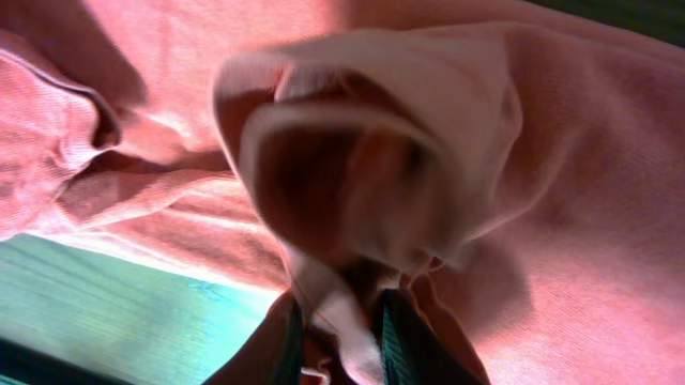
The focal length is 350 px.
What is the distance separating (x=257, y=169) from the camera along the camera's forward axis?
0.091 m

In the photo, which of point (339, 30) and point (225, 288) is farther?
point (225, 288)

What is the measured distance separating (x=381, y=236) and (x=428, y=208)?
0.014 metres

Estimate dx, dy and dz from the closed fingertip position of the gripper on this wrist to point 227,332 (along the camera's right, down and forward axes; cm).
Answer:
(-6.1, 4.2, 9.4)

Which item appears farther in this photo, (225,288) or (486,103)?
(225,288)

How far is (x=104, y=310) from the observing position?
0.681 ft

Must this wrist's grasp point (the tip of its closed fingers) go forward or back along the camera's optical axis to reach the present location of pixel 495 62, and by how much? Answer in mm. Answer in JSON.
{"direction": "back", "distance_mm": 18}

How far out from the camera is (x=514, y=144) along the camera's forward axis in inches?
3.30

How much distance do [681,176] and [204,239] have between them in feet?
0.435

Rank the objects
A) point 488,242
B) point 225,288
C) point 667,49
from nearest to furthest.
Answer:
point 667,49 < point 488,242 < point 225,288

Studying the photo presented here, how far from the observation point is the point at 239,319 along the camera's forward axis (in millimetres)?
179

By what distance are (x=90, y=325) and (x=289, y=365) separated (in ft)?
0.711

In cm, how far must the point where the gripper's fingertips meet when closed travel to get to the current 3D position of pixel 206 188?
5.6

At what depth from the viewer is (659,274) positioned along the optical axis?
9.1cm

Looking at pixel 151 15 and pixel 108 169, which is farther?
pixel 108 169

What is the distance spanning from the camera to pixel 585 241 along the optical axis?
9.3 cm

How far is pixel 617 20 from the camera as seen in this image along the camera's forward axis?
78 millimetres

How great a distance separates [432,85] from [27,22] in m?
0.109

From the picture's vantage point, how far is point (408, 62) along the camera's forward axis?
0.075 meters

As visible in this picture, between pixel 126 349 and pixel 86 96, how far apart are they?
0.204 m

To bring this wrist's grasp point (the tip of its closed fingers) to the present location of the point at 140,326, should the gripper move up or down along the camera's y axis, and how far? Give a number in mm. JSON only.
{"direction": "down", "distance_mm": 47}

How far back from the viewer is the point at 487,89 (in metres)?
0.077

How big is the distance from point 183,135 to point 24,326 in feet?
0.807

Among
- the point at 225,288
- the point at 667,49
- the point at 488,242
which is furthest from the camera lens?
the point at 225,288

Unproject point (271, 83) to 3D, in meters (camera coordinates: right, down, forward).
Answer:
(-0.017, -0.026, 0.085)

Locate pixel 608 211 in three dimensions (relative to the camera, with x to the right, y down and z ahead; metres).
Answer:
(0.068, 0.005, 0.087)

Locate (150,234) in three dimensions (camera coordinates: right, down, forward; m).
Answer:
(-0.065, 0.015, 0.119)
